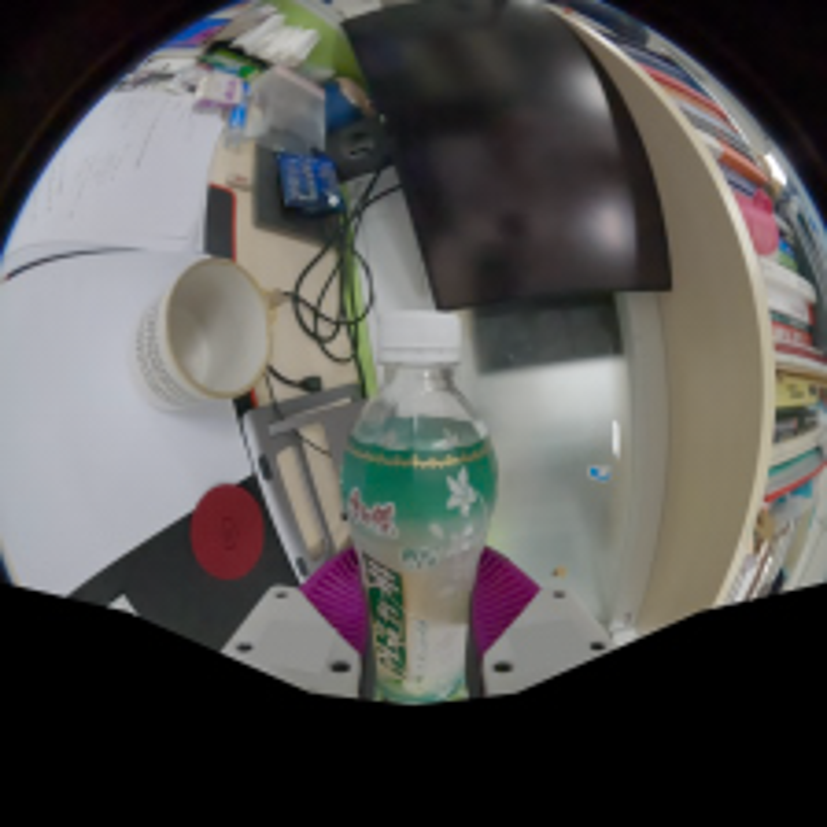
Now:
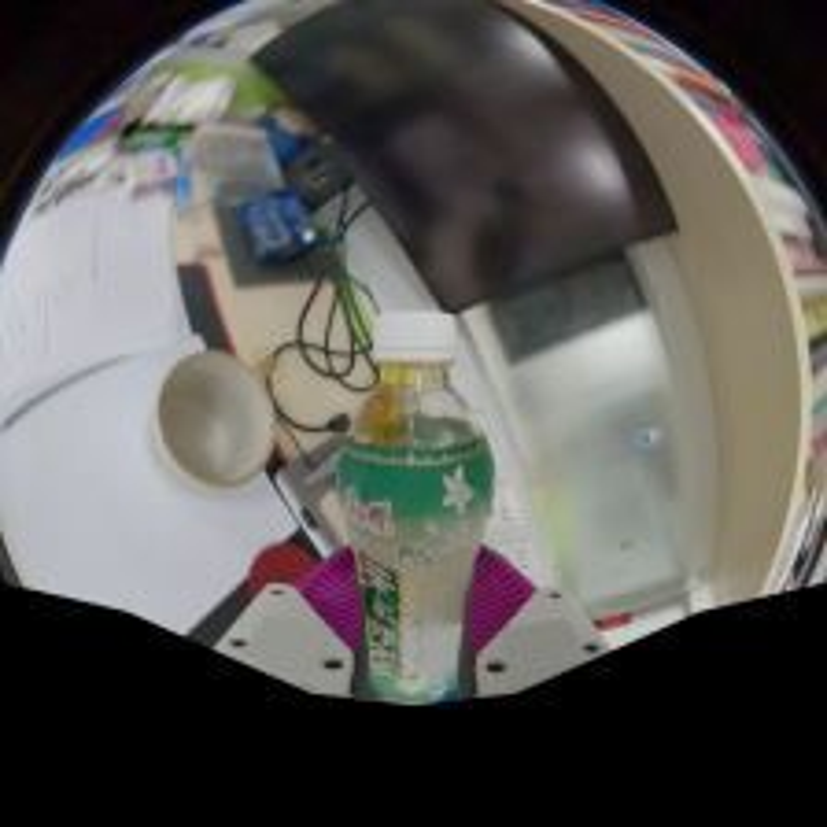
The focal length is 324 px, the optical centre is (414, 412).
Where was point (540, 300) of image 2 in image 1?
[526, 322]
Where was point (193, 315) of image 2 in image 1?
[210, 236]
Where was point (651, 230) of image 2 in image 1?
[646, 284]
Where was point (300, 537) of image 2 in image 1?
[252, 483]
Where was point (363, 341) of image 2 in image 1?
[350, 315]
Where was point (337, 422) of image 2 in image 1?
[310, 383]
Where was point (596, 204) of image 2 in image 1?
[605, 250]
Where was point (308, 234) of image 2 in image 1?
[333, 199]
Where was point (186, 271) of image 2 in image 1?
[216, 193]
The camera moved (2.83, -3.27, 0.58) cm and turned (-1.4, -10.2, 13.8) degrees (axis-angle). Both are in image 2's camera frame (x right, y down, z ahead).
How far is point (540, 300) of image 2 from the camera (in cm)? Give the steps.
In image 1: (526, 322)
Lens distortion: too large to triangulate
Estimated depth ≈ 38.8 cm
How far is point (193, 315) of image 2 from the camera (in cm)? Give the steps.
In image 1: (210, 236)
Lens distortion: too large to triangulate
Estimated depth ≈ 25.0 cm
